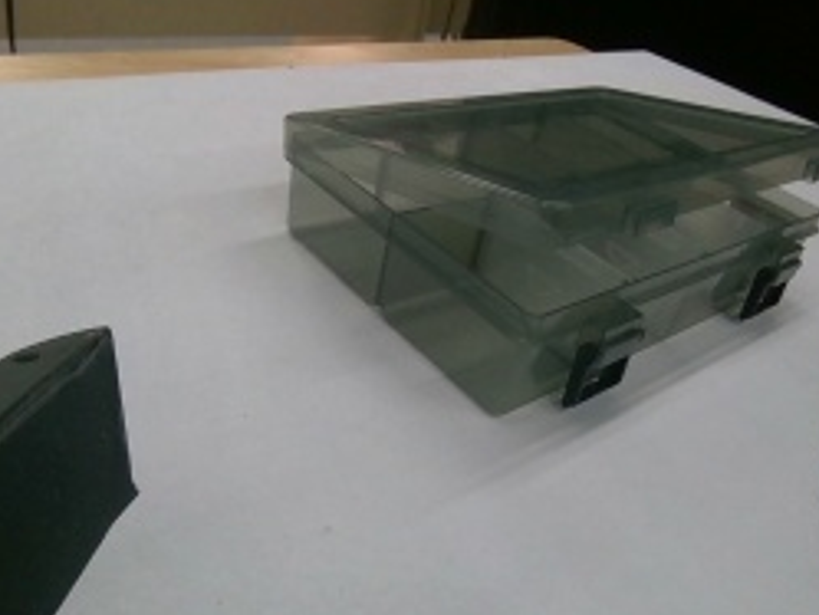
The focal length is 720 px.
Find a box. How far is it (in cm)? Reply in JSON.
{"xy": [557, 221], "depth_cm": 21.7}
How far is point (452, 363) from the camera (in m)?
0.235
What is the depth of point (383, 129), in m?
0.296
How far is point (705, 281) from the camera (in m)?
0.269
